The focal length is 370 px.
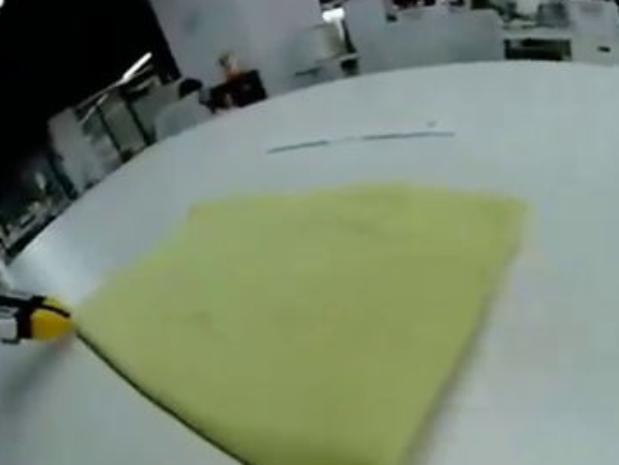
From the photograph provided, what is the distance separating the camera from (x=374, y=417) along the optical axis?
0.124 metres

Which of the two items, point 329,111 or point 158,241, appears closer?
point 158,241

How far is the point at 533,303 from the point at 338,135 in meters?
0.389

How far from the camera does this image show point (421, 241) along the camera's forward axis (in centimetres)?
21.3

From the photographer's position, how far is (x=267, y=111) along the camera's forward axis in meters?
0.933

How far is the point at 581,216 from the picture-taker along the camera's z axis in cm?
18.9

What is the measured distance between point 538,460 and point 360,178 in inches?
11.27

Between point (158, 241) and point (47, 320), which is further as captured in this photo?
point (158, 241)

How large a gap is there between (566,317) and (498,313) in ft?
0.109

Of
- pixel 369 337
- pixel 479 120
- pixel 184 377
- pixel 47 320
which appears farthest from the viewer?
pixel 479 120

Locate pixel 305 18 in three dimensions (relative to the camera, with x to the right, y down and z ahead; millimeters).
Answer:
(-100, -1922, 2859)

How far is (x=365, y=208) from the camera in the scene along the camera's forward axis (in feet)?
0.879

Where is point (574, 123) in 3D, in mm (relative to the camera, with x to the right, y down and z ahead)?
(279, -141, 318)

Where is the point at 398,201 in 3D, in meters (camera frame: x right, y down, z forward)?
(0.064, -0.024, 0.263)

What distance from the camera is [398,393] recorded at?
13.1cm

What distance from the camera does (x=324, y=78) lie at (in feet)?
9.022

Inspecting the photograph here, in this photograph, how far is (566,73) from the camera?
1.746ft

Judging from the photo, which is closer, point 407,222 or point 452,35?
point 407,222

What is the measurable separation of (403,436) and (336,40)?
2.873 metres

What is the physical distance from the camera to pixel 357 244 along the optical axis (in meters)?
0.231

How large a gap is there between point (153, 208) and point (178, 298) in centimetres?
37.0

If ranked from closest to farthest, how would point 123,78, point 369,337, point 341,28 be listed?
point 369,337 → point 341,28 → point 123,78

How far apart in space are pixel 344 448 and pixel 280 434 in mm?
29
